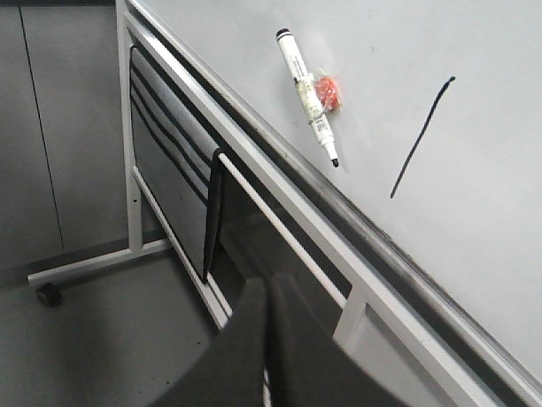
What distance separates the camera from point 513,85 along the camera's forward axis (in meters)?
0.25

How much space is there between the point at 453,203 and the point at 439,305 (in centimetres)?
8.2

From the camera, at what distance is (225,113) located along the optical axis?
603 mm

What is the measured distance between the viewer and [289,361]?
0.07 meters

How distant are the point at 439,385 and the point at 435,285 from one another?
95mm

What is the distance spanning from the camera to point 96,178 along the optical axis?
3.861 ft

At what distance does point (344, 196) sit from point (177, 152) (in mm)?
445

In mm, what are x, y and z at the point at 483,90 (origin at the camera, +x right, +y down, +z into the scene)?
(129, -68, 263)

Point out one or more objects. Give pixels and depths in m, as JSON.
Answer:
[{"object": "caster wheel", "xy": [47, 294], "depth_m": 1.291}]

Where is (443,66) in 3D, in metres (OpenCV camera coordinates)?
(0.112, -0.089, 0.282)

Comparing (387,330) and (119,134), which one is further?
(119,134)

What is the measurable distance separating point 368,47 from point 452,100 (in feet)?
0.28

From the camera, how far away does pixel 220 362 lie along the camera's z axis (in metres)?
0.07

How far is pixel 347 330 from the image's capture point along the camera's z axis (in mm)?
447

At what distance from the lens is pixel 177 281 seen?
1.45 meters

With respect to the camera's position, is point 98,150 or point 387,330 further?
point 98,150

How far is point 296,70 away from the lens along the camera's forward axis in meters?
0.39

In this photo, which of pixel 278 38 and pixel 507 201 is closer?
pixel 507 201
